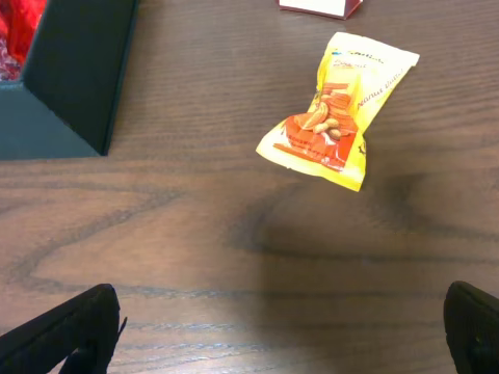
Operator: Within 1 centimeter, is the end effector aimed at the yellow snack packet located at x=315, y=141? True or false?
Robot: false
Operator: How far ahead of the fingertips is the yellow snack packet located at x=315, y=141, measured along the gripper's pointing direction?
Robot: Around 11.8 centimeters forward.
